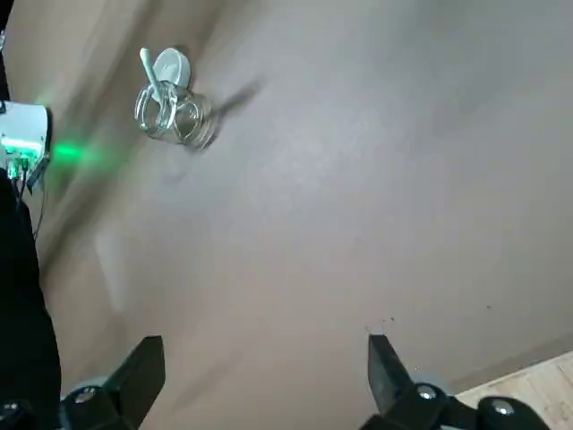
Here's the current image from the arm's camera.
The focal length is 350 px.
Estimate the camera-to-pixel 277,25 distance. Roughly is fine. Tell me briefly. Looks like 43 cm.
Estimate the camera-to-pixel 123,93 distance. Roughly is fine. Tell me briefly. Looks like 68 cm.
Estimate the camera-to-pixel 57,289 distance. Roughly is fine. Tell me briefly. Looks like 82 cm.
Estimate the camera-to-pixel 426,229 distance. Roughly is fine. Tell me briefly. Looks like 31 cm.
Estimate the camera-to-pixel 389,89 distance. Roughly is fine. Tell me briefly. Looks like 34 cm.
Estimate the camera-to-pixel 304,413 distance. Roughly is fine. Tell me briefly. Looks like 38 cm.
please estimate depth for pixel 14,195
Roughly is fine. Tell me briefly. It's roughly 95 cm from the lens.
